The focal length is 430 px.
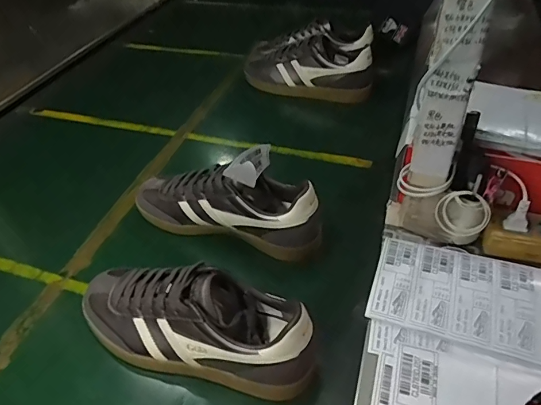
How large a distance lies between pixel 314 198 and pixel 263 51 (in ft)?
1.873

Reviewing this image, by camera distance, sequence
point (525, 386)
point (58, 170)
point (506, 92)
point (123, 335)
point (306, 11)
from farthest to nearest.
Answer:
point (306, 11) > point (58, 170) > point (506, 92) > point (123, 335) > point (525, 386)

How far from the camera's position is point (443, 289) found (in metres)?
0.465

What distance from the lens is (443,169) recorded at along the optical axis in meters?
0.481

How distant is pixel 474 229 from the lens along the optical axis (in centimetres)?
49.5

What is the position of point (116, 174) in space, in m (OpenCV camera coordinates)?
(-0.284, -0.052, 0.793)

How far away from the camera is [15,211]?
81.8cm

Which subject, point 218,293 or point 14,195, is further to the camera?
point 14,195

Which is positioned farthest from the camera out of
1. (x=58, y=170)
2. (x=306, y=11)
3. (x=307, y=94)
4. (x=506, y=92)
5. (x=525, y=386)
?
(x=306, y=11)

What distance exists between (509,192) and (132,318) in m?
0.453

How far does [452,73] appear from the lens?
40.5cm

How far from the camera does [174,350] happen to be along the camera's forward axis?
0.428 metres

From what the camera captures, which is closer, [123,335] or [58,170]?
[123,335]

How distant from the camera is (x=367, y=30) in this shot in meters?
0.884

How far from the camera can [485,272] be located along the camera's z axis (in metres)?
0.473

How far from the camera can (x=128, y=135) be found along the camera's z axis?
794mm

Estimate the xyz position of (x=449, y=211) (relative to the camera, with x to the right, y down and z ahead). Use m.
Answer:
(0.206, 0.011, 0.495)

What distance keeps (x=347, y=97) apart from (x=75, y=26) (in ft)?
3.197

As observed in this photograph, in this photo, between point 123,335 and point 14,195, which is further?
point 14,195

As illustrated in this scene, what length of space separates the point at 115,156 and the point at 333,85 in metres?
0.436

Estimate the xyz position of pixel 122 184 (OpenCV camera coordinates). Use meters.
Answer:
(-0.273, -0.033, 0.796)

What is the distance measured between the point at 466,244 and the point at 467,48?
0.766 feet

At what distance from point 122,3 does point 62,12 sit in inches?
7.90
